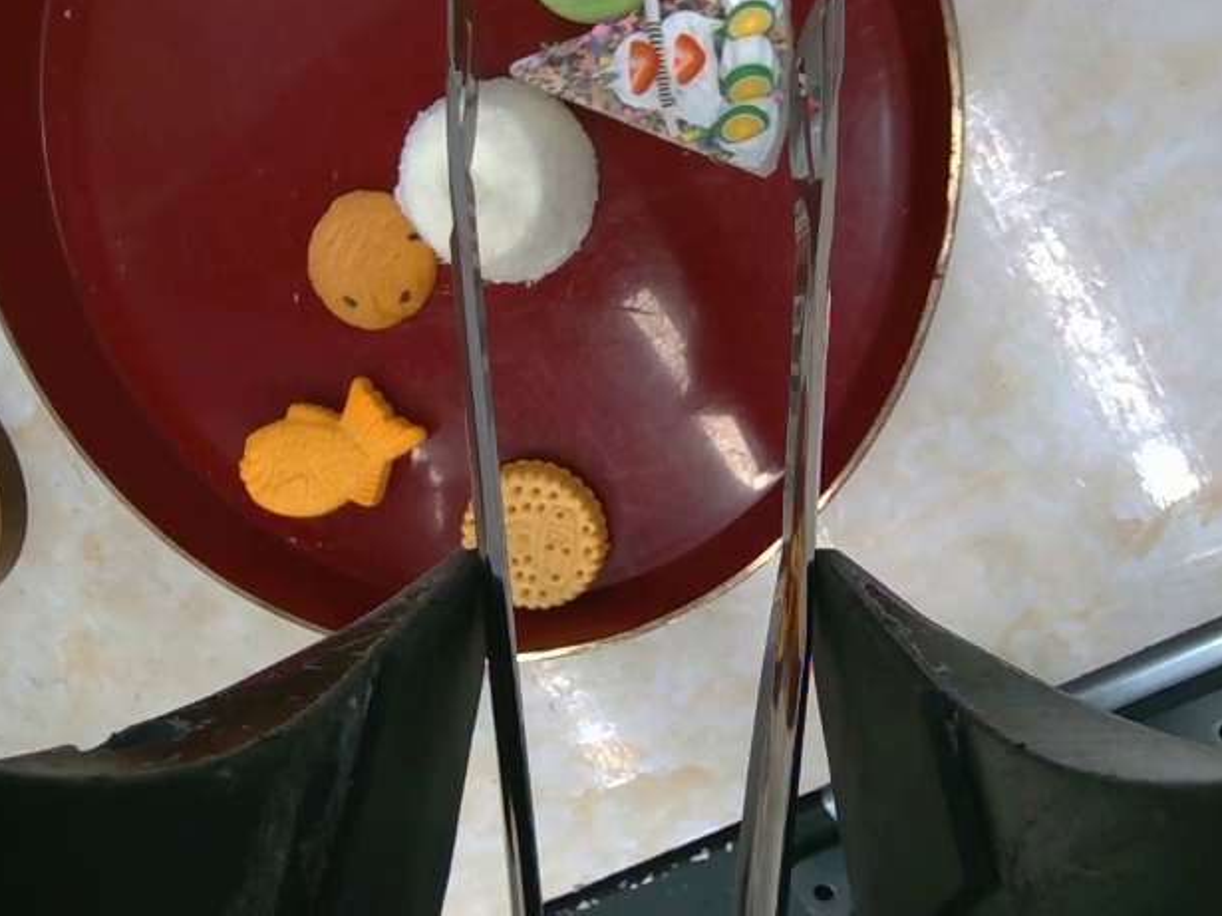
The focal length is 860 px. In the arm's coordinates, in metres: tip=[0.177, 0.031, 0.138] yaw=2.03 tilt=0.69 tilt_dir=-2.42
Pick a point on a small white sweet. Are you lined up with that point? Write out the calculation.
Small white sweet: at (533, 155)
Spot straight below the gripper: (738, 431)
Offset right in the picture ≈ -0.054 m
Offset up in the picture ≈ 0.079 m
Picture right, in the arm's axes = (cos(yaw), sin(yaw)) = (cos(2.03), sin(2.03)) = (-0.443, 0.896)
Picture up, in the arm's axes = (-sin(yaw), cos(yaw)) = (-0.896, -0.443)
Move = offset right × picture right + offset up × picture up = -0.054 × (-0.443, 0.896) + 0.079 × (-0.896, -0.443) = (-0.047, -0.083) m
Target = tip + move = (0.177, 0.031) + (-0.047, -0.083) = (0.130, -0.052) m
Distance to move = √((-0.047)² + (-0.083)²) = 0.095 m
Lined up (within 0.02 m)? 0.095 ≥ 0.02, so no
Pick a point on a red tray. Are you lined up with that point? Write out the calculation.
Red tray: at (183, 100)
Spot straight below the gripper: (738, 431)
Offset right in the picture ≈ -0.178 m
Offset up in the picture ≈ 0.102 m
Picture right, in the arm's axes = (cos(yaw), sin(yaw)) = (cos(2.03), sin(2.03)) = (-0.443, 0.896)
Picture up, in the arm's axes = (-sin(yaw), cos(yaw)) = (-0.896, -0.443)
Move = offset right × picture right + offset up × picture up = -0.178 × (-0.443, 0.896) + 0.102 × (-0.896, -0.443) = (-0.013, -0.205) m
Target = tip + move = (0.177, 0.031) + (-0.013, -0.205) = (0.164, -0.174) m
Distance to move = √((-0.013)² + (-0.205)²) = 0.205 m
Lined up (within 0.02 m)? 0.205 ≥ 0.02, so no
